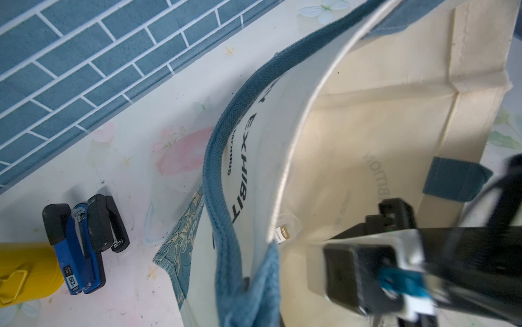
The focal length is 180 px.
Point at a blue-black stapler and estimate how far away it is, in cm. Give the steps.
Pixel: (86, 229)
Endpoints: (76, 205), (104, 282)
Apparent span = sqrt((104 - 76)^2 + (282 - 205)^2) = 82 px
Physical span ≈ 15.7 cm
Distance = focal length * physical span / apparent span = 180 * 15.7 / 82 = 34.5 cm
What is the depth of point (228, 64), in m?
0.431
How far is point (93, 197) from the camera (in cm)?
33.9
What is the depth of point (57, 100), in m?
0.373
